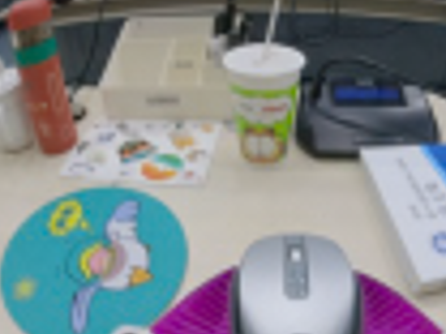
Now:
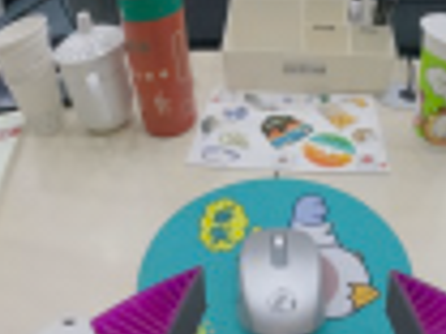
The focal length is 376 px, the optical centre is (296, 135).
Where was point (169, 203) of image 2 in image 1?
[38, 202]
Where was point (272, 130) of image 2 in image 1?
[126, 151]
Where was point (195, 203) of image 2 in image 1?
[53, 202]
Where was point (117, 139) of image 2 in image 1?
[22, 155]
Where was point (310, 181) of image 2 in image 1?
[136, 190]
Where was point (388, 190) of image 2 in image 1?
[196, 200]
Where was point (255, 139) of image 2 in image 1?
[110, 157]
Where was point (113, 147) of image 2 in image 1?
[17, 161]
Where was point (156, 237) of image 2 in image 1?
[23, 224]
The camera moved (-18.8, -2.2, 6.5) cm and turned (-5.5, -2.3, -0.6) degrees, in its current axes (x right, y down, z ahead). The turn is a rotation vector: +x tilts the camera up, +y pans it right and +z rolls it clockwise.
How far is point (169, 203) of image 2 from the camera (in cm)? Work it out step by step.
Same point in image 1: (38, 202)
Lens distortion: too large to triangulate
Depth by eye: about 33.9 cm
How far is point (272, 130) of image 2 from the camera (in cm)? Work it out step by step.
Same point in image 1: (126, 151)
Lens distortion: too large to triangulate
Depth by eye: about 42.9 cm
